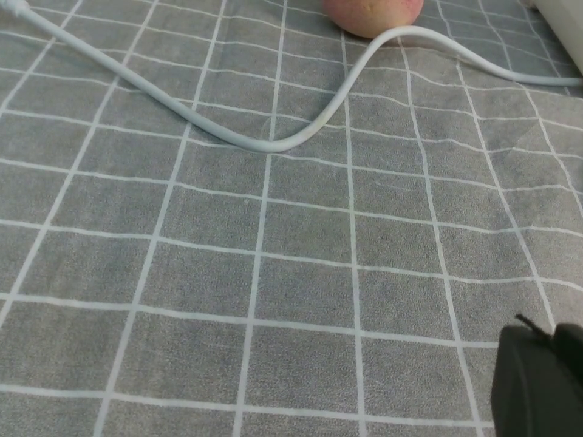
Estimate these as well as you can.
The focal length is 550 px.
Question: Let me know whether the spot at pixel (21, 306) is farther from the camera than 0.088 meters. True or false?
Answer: true

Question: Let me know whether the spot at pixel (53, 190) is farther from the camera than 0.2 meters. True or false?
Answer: true

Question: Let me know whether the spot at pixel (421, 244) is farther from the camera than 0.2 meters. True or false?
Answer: true

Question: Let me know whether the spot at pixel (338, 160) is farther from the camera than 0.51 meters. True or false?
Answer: false

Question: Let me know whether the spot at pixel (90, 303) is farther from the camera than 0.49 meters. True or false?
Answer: false

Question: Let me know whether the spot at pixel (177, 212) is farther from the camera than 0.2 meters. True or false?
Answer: true

